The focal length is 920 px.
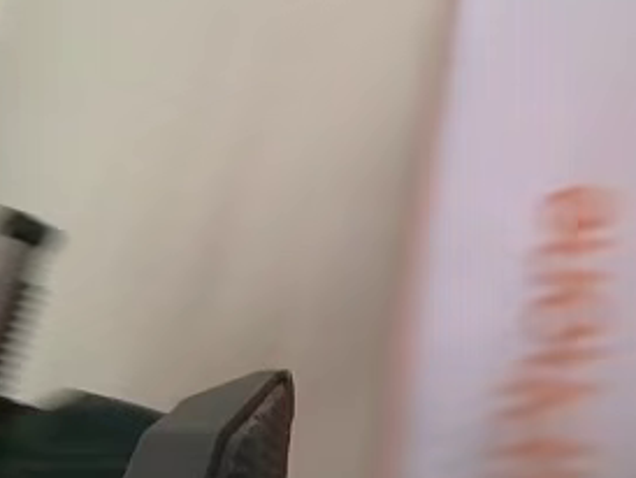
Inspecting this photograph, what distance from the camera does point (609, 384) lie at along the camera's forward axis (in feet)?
0.274

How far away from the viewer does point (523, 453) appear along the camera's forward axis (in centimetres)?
8.2

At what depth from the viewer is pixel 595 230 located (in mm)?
86

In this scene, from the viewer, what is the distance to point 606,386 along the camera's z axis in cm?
8.3

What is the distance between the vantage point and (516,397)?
0.083 m

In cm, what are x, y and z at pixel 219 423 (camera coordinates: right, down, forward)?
(-0.8, 1.6, 7.9)

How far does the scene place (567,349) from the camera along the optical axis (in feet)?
0.274

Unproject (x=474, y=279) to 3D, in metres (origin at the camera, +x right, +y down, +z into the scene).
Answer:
(0.015, 0.004, 0.086)

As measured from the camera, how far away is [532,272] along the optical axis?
8.5cm

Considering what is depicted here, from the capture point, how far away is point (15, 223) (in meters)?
0.183

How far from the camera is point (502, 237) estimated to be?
86 mm
